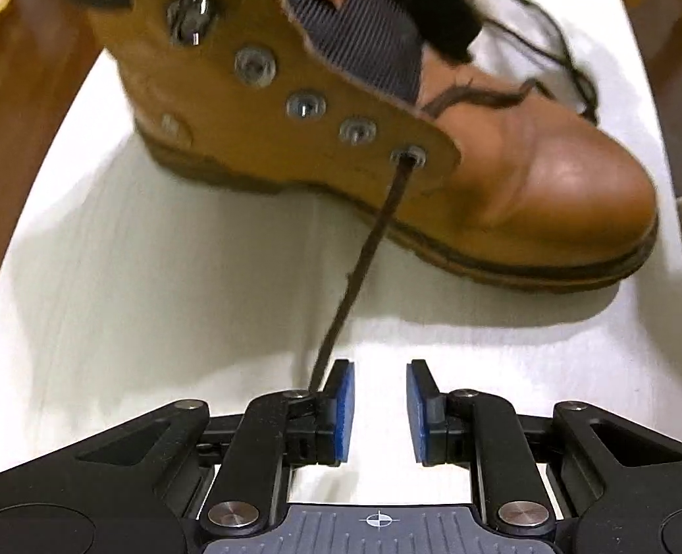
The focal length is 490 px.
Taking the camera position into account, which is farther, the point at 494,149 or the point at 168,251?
the point at 168,251

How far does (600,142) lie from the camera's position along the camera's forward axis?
0.678ft

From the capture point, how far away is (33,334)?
9.08 inches

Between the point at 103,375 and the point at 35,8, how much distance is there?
6.025 feet

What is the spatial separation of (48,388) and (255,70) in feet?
0.64

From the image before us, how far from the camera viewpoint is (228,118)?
0.511 ft

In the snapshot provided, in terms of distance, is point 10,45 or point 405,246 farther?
point 10,45

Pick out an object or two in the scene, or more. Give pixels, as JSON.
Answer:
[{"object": "boot", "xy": [376, 93]}]

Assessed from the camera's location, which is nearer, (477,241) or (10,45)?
(477,241)

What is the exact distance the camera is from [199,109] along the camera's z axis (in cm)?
15.4

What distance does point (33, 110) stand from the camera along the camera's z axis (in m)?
1.18

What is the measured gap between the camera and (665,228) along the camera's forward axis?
0.827 feet

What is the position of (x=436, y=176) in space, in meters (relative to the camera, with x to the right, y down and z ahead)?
(0.034, -0.036, 0.173)

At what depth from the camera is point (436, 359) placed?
23.0cm

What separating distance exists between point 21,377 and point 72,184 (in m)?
0.12

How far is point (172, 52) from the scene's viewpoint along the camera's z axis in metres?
0.12

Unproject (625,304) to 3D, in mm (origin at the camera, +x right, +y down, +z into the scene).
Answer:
(155, 17, 237)

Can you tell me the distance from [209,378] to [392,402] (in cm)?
8.7
